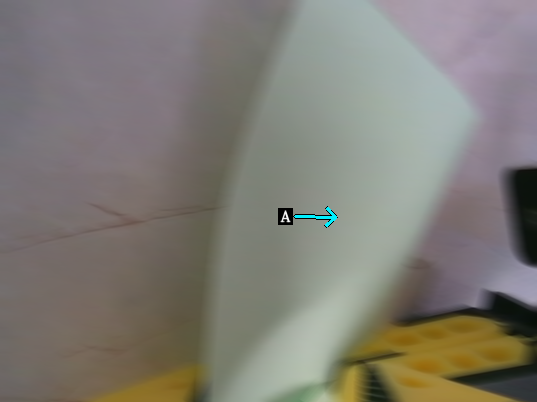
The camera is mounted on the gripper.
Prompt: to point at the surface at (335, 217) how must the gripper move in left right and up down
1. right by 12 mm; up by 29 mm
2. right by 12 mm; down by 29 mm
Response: 1. right by 12 mm; up by 29 mm

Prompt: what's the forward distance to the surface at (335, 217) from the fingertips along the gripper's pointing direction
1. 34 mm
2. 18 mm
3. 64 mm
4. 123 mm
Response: 1. 34 mm

